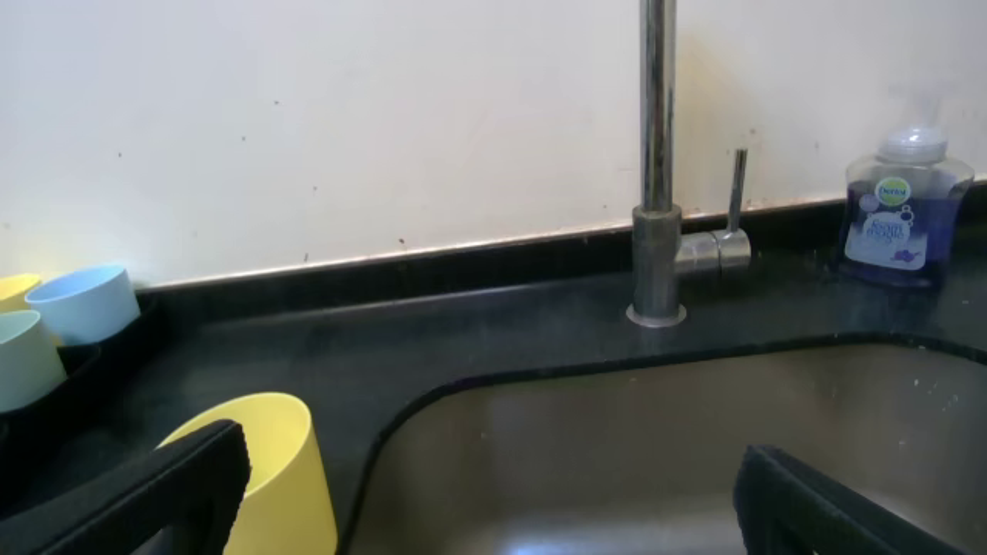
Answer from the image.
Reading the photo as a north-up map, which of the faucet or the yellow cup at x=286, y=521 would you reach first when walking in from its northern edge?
the faucet
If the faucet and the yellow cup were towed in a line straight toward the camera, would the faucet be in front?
no
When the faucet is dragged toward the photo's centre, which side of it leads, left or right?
left
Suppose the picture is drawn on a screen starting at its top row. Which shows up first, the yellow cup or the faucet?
the faucet
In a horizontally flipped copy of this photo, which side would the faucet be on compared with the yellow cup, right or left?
left
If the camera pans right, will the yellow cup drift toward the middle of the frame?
no
